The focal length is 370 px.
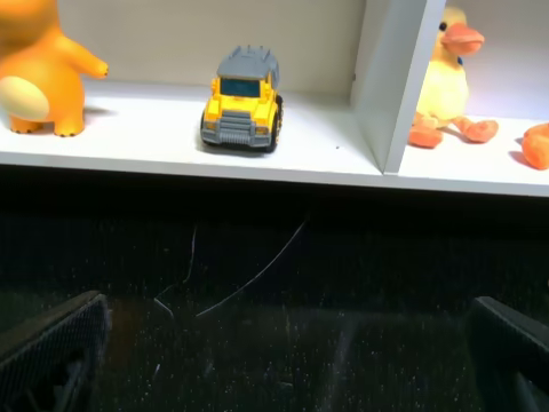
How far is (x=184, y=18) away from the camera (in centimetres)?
41.1

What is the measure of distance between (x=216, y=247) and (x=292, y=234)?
0.252 feet

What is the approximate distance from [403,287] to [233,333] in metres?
0.151

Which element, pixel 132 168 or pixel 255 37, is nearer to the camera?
pixel 132 168

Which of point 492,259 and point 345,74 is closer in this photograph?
point 492,259

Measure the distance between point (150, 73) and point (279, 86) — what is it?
0.158 m

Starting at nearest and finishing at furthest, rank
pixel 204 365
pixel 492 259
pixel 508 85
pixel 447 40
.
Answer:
pixel 204 365 → pixel 447 40 → pixel 492 259 → pixel 508 85

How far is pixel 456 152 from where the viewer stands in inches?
13.54

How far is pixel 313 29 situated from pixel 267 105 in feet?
0.595

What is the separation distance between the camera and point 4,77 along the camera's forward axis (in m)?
0.277

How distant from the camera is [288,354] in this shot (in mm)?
260

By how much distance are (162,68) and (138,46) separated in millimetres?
35

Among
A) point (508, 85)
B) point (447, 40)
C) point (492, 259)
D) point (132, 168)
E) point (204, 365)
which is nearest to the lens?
point (204, 365)

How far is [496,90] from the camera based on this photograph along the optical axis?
41.0 cm

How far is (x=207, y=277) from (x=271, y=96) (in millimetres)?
160

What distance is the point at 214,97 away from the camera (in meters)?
0.295

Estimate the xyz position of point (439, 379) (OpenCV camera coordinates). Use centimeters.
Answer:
(11.2, 11.7, 25.3)

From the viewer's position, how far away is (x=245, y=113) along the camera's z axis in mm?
284

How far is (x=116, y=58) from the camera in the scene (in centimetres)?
43.6

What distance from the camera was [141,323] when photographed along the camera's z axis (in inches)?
10.67

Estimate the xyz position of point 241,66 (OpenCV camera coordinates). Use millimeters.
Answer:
(-26, -109, 290)

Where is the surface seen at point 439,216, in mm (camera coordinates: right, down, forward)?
(183, 12, 416)

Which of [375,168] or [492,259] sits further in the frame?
[492,259]
